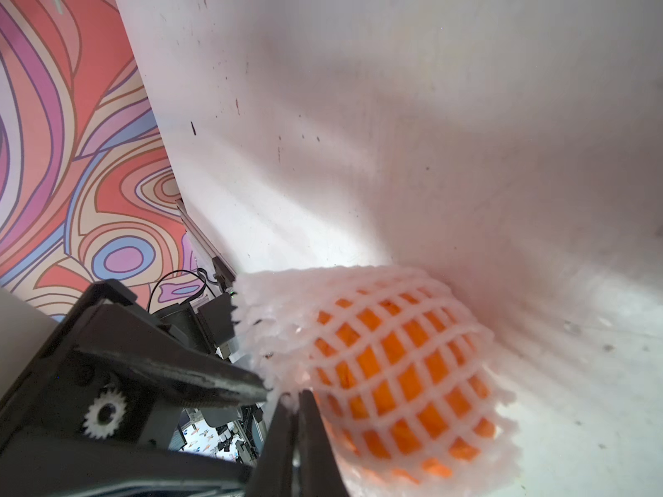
pixel (x=624, y=111) to pixel (x=548, y=304) straight line (millimeters): 55
closer: pixel (x=548, y=304) or pixel (x=340, y=176): pixel (x=548, y=304)
pixel (x=624, y=111)-pixel (x=350, y=124) closer to camera: pixel (x=624, y=111)
